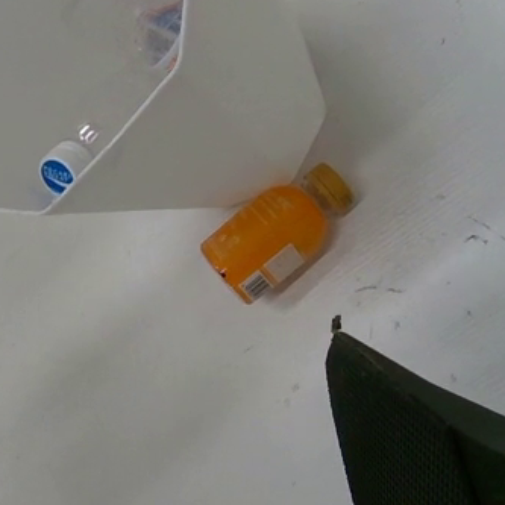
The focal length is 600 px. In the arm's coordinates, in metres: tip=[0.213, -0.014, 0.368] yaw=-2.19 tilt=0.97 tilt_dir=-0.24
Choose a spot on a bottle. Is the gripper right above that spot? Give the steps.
Bottle: at (275, 237)
Spot straight below the gripper: (387, 295)
Gap right in the picture ≈ -0.070 m
Gap up in the picture ≈ 0.043 m
Picture right, in the arm's axes = (cos(yaw), sin(yaw)) = (cos(-2.19), sin(-2.19)) = (-0.580, -0.814)
Picture up, in the arm's axes = (-sin(yaw), cos(yaw)) = (0.814, -0.580)
Move = gap right × picture right + gap up × picture up = -0.070 × (-0.580, -0.814) + 0.043 × (0.814, -0.580) = (0.076, 0.032) m
Target = tip + move = (0.213, -0.014) + (0.076, 0.032) = (0.289, 0.018) m
Length of the move = √(0.076² + 0.032²) = 0.082 m
Lined up (within 0.02 m)? 0.082 ≥ 0.02, so no
